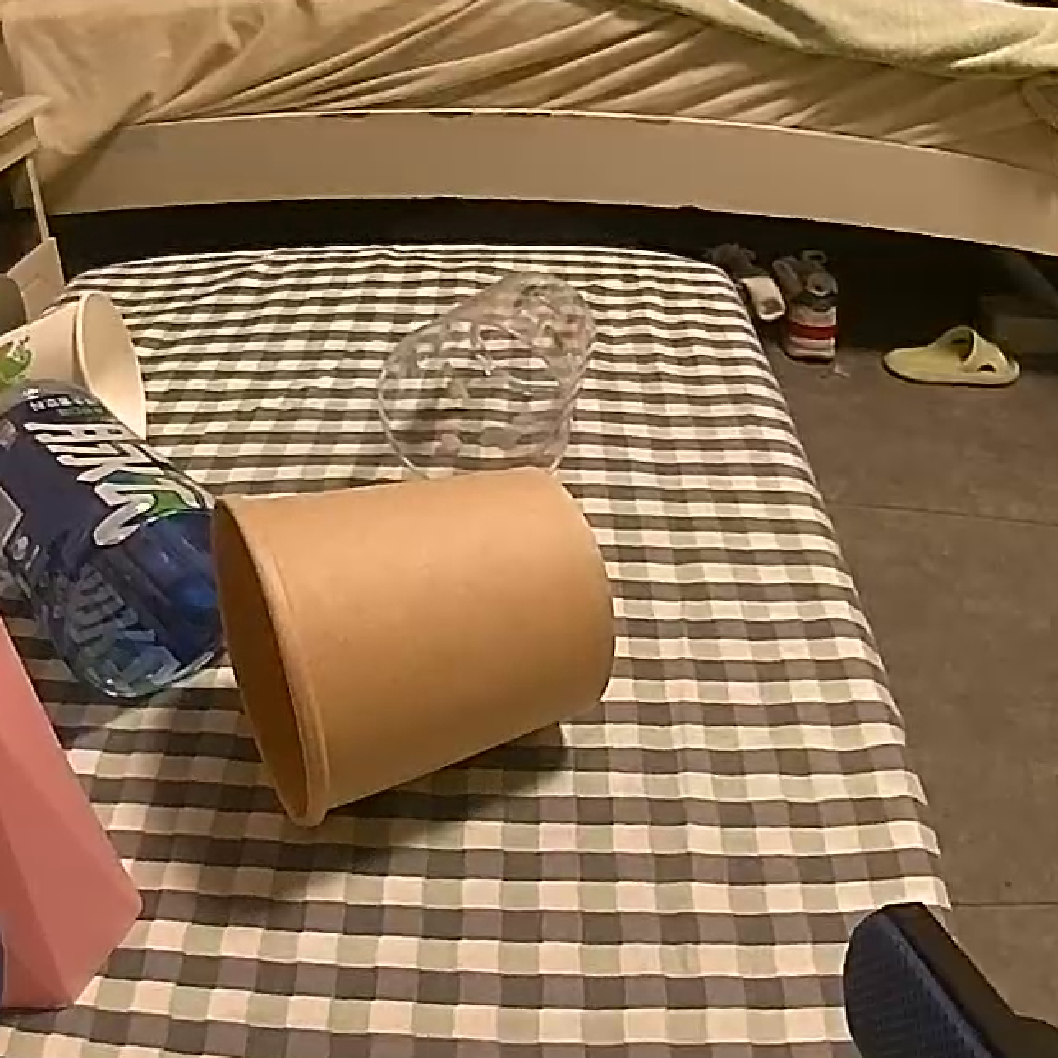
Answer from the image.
If a scanner moves across this frame left to right, which of the blue-labelled cup at pixel (92, 533) or the brown paper cup at pixel (421, 631) gets scanned earlier? The blue-labelled cup.
One person says the blue-labelled cup at pixel (92, 533) is left of the brown paper cup at pixel (421, 631) in the camera view; another says right. Which word did the mistaken person use: right or left? Right.
